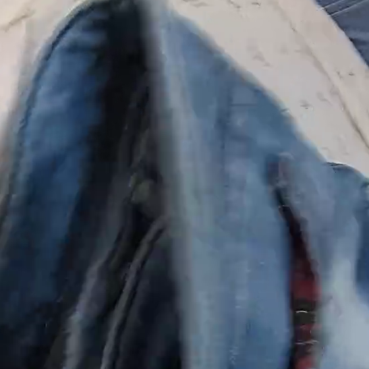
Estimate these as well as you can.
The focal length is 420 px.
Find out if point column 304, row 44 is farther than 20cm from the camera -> yes
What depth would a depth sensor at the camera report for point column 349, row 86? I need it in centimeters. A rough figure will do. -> approximately 47cm
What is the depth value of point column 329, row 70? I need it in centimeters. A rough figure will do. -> approximately 44cm
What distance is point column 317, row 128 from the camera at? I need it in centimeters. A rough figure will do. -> approximately 39cm
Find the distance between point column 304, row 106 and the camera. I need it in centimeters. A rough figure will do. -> approximately 37cm
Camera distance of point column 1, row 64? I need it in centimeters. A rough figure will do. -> approximately 16cm
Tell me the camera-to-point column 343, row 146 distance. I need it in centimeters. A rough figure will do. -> approximately 43cm
